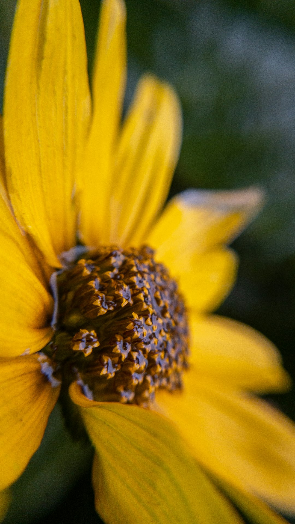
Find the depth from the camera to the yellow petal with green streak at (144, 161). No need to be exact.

About 0.07 m.

